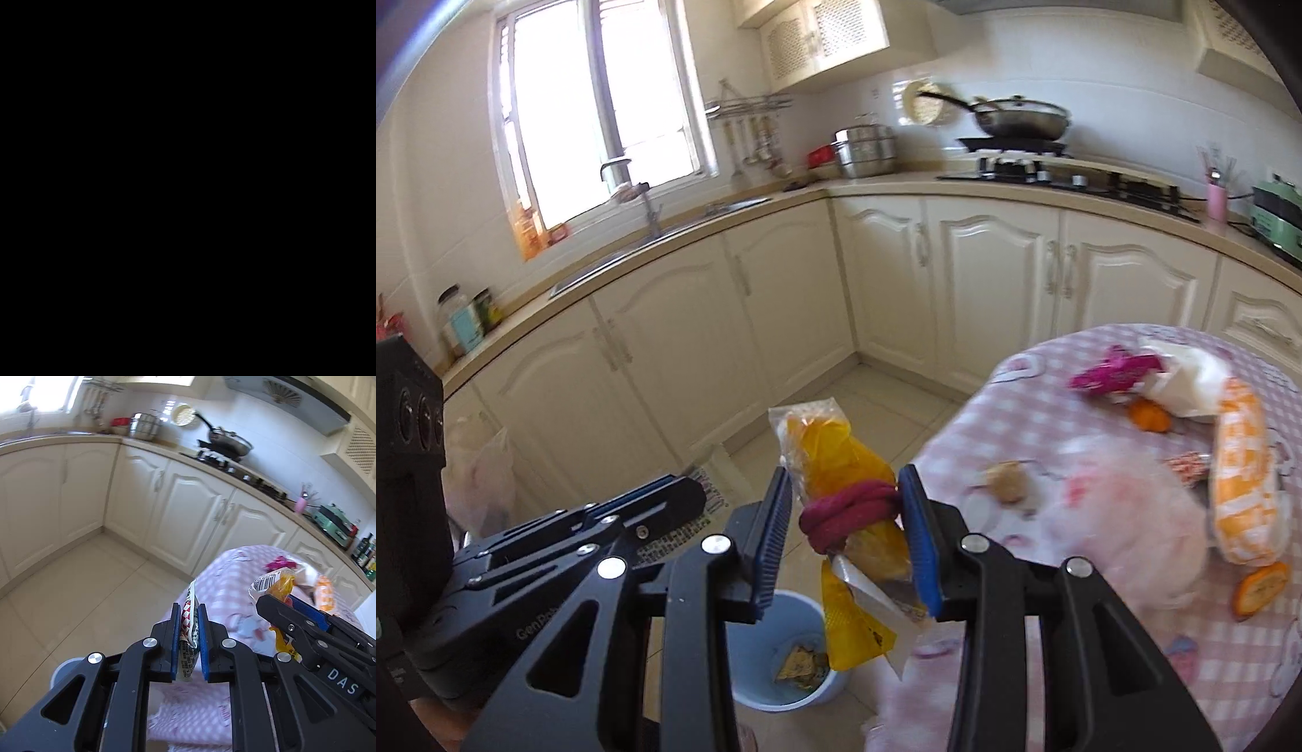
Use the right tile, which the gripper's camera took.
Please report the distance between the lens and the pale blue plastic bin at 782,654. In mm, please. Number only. 625
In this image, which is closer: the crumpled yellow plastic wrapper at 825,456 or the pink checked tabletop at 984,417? crumpled yellow plastic wrapper
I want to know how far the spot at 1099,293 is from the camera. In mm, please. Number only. 664
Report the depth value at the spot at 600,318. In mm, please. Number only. 771
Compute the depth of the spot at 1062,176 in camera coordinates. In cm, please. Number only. 69.4
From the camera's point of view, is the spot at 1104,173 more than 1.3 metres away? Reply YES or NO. NO
